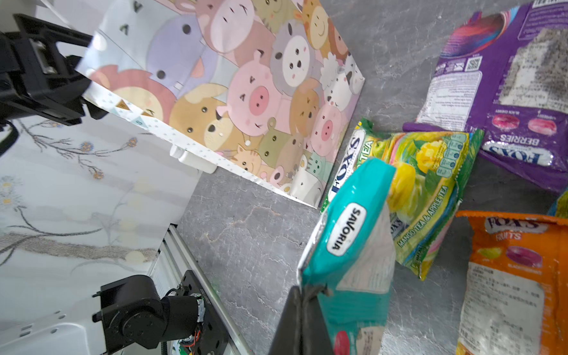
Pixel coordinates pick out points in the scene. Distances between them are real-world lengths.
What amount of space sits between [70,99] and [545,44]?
0.417 metres

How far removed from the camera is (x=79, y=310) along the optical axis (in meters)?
0.316

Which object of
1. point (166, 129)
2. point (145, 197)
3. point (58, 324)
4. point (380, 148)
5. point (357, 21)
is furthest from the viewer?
point (145, 197)

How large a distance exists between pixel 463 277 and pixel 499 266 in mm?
43

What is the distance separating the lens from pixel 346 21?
1.383 ft

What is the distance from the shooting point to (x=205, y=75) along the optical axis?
181 mm

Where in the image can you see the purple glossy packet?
[512, 88]

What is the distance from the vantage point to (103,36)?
146 millimetres

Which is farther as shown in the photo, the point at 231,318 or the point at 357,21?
the point at 357,21

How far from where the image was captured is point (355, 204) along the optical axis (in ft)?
0.315

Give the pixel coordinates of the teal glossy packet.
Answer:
(352, 238)

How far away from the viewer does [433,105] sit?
222 mm

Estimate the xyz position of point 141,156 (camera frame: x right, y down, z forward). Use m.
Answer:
(-0.367, -0.051, 0.598)

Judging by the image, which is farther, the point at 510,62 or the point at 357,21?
the point at 357,21

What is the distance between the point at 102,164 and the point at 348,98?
584 mm

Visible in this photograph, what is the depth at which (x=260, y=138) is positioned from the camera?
8.99 inches

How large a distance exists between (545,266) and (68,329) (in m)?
0.473

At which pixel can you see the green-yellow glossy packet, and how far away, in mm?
(419, 189), 202 mm

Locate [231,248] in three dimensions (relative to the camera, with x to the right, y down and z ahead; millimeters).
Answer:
(-99, 129, 436)

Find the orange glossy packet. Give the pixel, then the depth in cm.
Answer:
(519, 289), 13.4 cm

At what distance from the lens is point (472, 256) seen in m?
0.170
